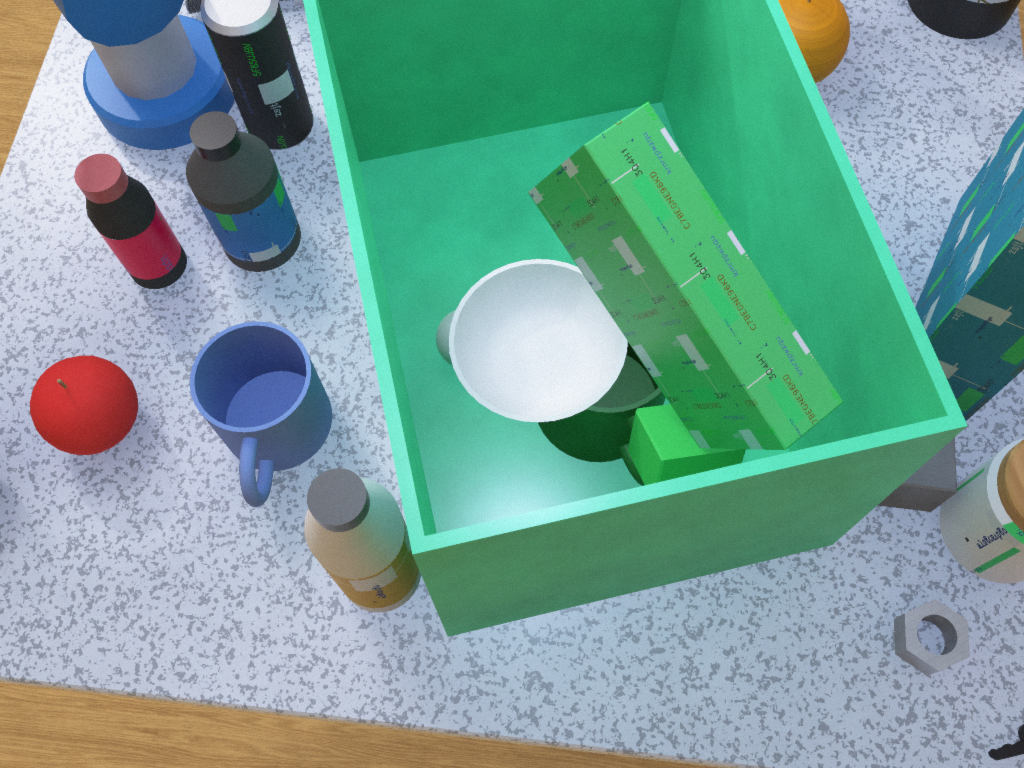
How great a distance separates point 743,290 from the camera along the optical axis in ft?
1.54

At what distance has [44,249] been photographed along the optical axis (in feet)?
2.49

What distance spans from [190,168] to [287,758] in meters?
0.88

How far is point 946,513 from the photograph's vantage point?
65.1cm

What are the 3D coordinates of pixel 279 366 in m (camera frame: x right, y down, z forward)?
(-0.164, -0.012, 0.705)

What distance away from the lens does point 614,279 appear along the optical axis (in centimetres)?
51.5

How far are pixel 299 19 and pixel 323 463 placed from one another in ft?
1.31

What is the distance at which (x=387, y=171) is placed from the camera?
30.71 inches

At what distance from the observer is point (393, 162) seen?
783 millimetres

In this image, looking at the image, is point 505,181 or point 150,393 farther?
point 505,181

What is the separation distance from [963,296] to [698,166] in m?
0.24

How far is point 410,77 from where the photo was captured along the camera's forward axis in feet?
2.33

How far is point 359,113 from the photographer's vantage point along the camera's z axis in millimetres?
733

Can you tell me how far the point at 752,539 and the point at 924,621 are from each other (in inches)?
5.92

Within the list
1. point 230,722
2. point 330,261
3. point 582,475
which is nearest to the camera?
point 582,475

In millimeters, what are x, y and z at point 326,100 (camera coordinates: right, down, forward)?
(-100, -152, 538)

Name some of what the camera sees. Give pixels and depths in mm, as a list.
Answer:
- mug (258, 393): 705 mm
- box (684, 289): 461 mm

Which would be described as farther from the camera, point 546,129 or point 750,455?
point 546,129
